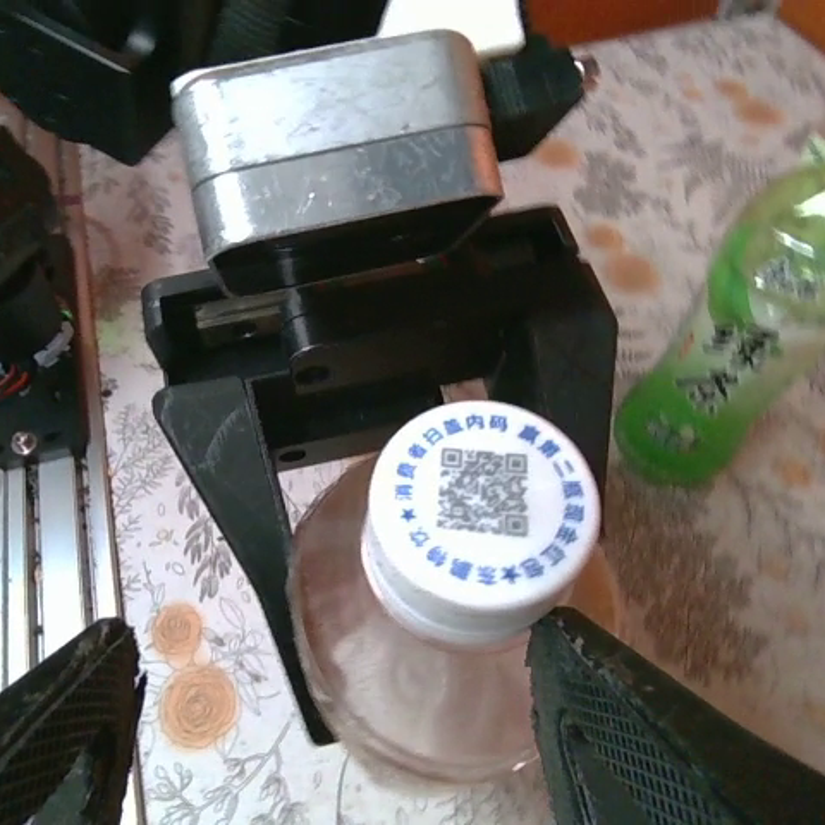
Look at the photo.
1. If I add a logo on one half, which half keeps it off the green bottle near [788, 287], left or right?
Left
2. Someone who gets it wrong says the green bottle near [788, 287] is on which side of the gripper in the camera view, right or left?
Left
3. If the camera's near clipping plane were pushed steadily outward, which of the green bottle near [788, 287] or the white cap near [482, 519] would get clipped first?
The white cap
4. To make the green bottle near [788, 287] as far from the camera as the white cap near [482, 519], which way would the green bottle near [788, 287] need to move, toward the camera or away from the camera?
Toward the camera
